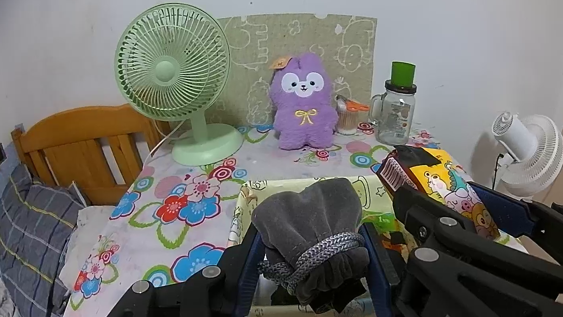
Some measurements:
**Would shoving the green fan leftward bring it closer to the middle of the picture? Return JSON.**
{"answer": "no"}

**To pan the camera from the green fan toward the grey drawstring pouch, which way should it turn, right or left? Return JSON.**
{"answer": "right"}

**In a NumPy image array indexed as img[row, col] with row 0 at the top, is the row index of the grey drawstring pouch larger than that of the purple plush toy? Return JSON.**
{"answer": "yes"}

**If the purple plush toy were laid flat and centered on top of the grey drawstring pouch, would it overhang the edges? Return JSON.**
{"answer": "yes"}

**Would a sticker reading 'bigger of the pair' be misplaced if it went on the grey drawstring pouch rather than the purple plush toy? Return JSON.**
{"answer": "yes"}

